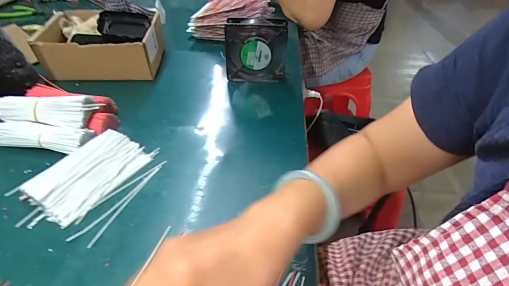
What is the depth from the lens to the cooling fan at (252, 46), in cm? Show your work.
Edge pixels: (256, 18), (256, 82)
True span across the view ≈ 12.8 cm
Span in the image = 82 - 18 = 64 px
Focal length ≈ 310 px
Distance from the camera = focal length * true span / span in the image = 310 * 12.8 / 64 = 62.0 cm
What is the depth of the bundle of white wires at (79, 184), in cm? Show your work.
Edge pixels: (39, 216), (143, 149)
True span across the view ≈ 17.2 cm
Span in the image = sqrt((143 - 39)^2 + (216 - 149)^2) = 124 px
Distance from the camera = focal length * true span / span in the image = 310 * 17.2 / 124 = 43.0 cm
